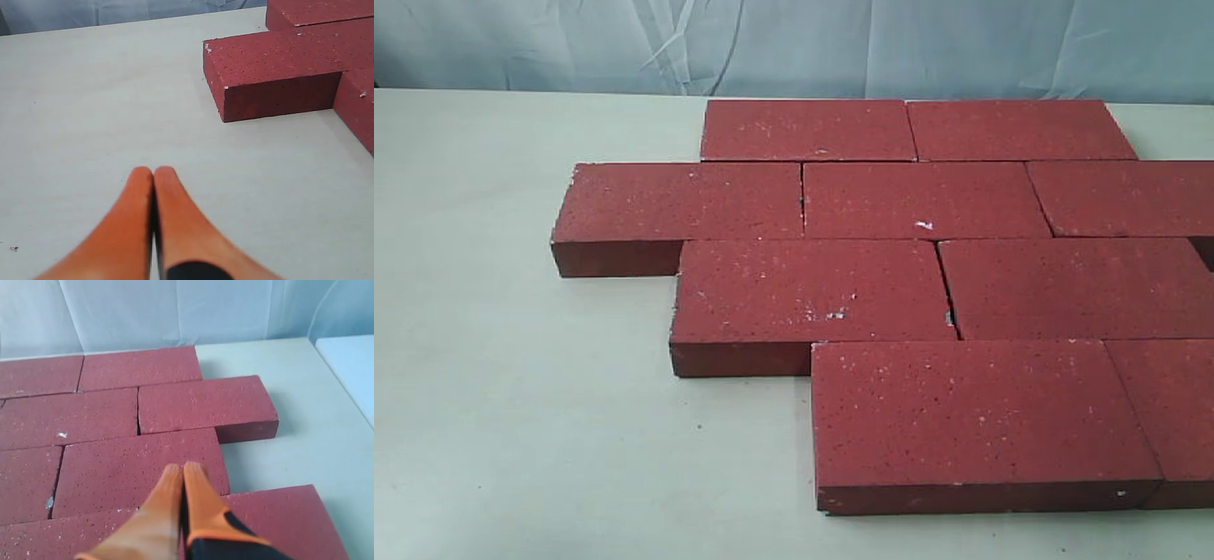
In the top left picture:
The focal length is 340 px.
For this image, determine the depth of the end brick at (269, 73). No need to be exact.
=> 390 mm
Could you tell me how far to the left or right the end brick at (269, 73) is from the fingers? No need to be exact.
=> 134 mm to the right
